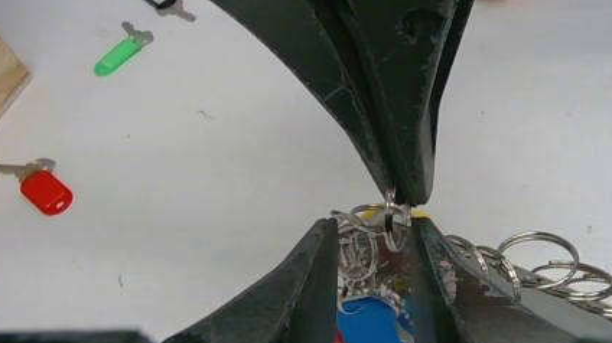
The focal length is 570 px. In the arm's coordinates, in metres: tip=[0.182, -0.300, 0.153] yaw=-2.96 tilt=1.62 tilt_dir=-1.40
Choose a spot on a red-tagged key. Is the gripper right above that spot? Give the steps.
Red-tagged key: pixel (41, 185)
Going straight down, the gripper lands at: (372, 228)
Error right in the image ≈ -0.261 m
Error up in the image ≈ 0.162 m
Image right, in the arm's axes = (cos(yaw), sin(yaw)) = (cos(-2.96), sin(-2.96)) = (-0.984, -0.181)
Image up, in the arm's axes = (-sin(yaw), cos(yaw)) = (0.181, -0.984)
Move = error right × image right + error up × image up = -0.261 × (-0.984, -0.181) + 0.162 × (0.181, -0.984) = (0.286, -0.112) m
Goal = tip + move = (0.182, -0.300) + (0.286, -0.112) = (0.468, -0.412) m
Length of the move = √(0.286² + (-0.112)²) = 0.307 m
Lined up (within 0.02 m)? 0.307 ≥ 0.02, so no
